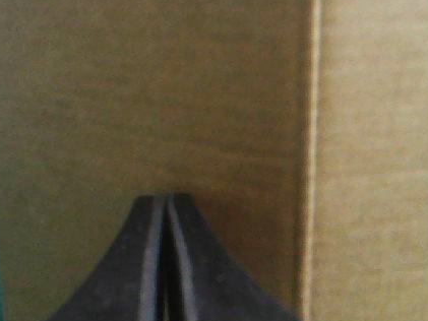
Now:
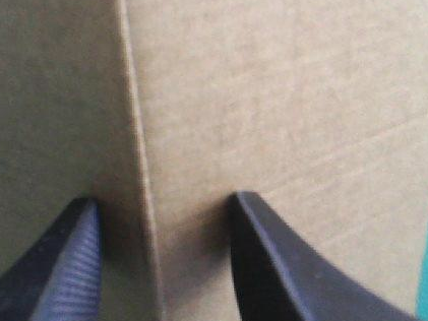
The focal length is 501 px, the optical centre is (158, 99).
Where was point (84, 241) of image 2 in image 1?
on the gripper
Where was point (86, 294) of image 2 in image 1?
on the gripper
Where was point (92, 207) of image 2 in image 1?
on the gripper
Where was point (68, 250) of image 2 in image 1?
on the gripper
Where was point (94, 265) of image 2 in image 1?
on the gripper
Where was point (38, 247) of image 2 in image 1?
on the gripper
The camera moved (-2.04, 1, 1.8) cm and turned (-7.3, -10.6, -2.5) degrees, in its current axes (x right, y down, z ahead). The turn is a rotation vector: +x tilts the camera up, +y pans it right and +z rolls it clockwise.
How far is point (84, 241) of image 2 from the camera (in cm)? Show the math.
Same point in image 1: it moves with the camera, so can't triangulate
Estimated depth: about 10.0 cm
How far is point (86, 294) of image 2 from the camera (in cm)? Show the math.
Same point in image 1: it moves with the camera, so can't triangulate
Estimated depth: about 10.3 cm
